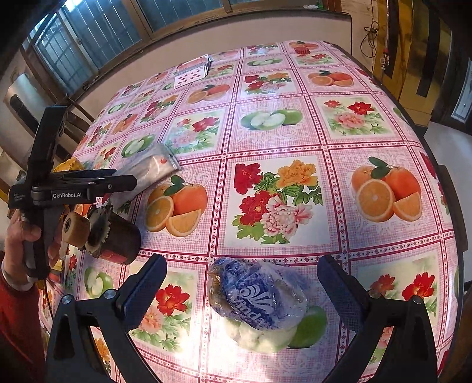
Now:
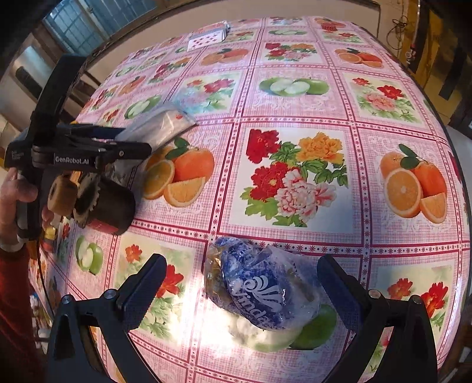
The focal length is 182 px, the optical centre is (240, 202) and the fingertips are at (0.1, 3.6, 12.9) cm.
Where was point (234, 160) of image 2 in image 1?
[224, 192]
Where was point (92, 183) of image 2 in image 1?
[101, 218]
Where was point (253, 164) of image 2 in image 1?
[240, 195]
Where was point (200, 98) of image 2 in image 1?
[190, 137]
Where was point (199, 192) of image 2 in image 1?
[197, 222]
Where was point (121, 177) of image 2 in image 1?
[125, 212]
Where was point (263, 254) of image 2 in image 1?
[254, 268]
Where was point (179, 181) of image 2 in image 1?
[178, 214]
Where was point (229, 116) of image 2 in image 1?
[217, 153]
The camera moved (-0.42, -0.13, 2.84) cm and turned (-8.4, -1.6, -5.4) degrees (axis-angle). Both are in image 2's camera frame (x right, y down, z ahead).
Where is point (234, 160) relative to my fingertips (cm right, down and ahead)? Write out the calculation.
Same point in image 1: (224, 192)
Lens distortion: small
With the camera's turn undone = (224, 192) rotated by (8.4, 1.6, 5.4) degrees = (231, 164)
Disparity in y = 164 - 160 = 4 px, too small to triangulate
Depth by eye ≈ 16.5 cm
Right of the camera ≈ -0.6 cm
Down from the camera ≈ -4.0 cm
From the fingertips = (right, down, depth) - fingertips = (-0.6, -4.0, 16.5) - (0.1, 3.6, 12.9) = (-0.7, -7.6, 3.6) cm
Between the fingers? no
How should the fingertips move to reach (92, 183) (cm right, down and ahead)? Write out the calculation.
Same point in image 1: (101, 218)
Lens distortion: too large to triangulate
Depth by eye ≈ 13.2 cm
Right of the camera ≈ -14.3 cm
Down from the camera ≈ -1.9 cm
From the fingertips = (right, down, depth) - fingertips = (-14.3, -1.9, 13.2) - (0.1, 3.6, 12.9) = (-14.4, -5.5, 0.3) cm
Between the fingers? no
